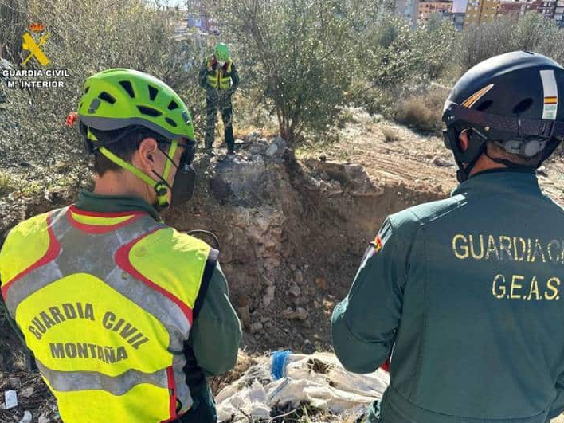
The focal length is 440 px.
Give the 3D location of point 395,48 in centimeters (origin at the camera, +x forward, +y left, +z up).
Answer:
(1563, -402, 575)

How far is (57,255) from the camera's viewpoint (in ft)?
4.21

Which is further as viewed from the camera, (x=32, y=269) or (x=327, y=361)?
(x=327, y=361)

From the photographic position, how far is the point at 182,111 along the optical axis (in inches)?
61.3

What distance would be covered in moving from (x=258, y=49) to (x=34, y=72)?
3813 mm

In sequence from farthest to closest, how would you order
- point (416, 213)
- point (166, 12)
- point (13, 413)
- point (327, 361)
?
1. point (166, 12)
2. point (327, 361)
3. point (13, 413)
4. point (416, 213)

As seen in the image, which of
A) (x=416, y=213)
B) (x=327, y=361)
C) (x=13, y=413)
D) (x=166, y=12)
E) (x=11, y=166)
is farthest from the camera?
(x=166, y=12)

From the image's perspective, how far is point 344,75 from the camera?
26.9 ft

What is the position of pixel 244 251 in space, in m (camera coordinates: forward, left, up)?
(6.31, 0.54, -0.58)

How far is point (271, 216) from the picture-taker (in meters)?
6.52

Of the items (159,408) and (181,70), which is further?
(181,70)

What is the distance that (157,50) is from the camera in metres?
6.15

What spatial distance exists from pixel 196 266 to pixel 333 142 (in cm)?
774

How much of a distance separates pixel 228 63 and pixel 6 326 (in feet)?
15.4

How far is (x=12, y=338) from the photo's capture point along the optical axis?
3943 millimetres

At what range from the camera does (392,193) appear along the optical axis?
8.00m

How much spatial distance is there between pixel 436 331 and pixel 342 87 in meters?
7.51

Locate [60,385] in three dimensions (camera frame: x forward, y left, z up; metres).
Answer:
(1.38, 0.71, -0.56)

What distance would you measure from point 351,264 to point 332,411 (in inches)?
183

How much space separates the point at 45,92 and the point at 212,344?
530cm

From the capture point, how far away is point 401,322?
1.35m

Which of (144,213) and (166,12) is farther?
(166,12)

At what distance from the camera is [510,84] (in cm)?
136
